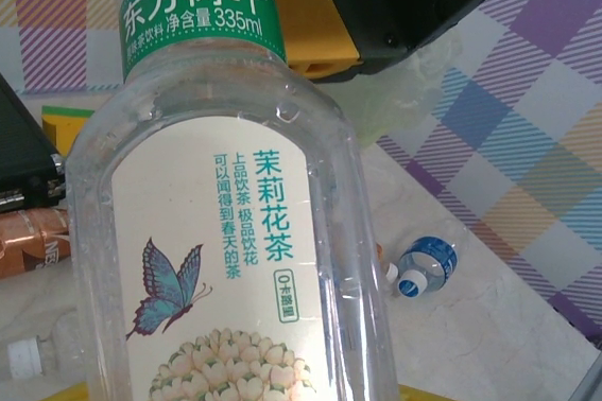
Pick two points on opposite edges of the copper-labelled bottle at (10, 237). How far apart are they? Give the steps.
True span ≈ 5.3 cm
Opposite edges: (5, 213), (18, 272)
Apparent span = √((18 − 5)² + (272 − 213)²) = 60 px
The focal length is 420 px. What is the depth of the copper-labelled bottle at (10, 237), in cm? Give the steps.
Distance = focal length × true span ÷ apparent span = 420 × 5.3 ÷ 60 = 37.1 cm
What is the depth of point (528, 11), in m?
0.629
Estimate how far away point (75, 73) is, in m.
0.618
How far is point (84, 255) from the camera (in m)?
0.067
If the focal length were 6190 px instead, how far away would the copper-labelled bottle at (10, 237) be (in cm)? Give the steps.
Distance = focal length × true span ÷ apparent span = 6190 × 5.3 ÷ 60 = 546.8 cm
